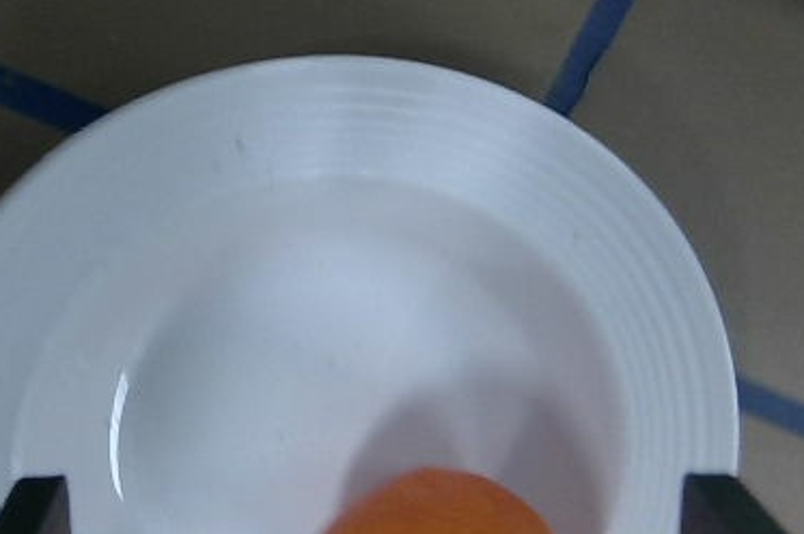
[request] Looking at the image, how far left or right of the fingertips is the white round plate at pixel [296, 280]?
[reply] From here, 1.0 cm to the left.
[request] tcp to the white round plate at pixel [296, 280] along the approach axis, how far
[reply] That'd be 11.2 cm.
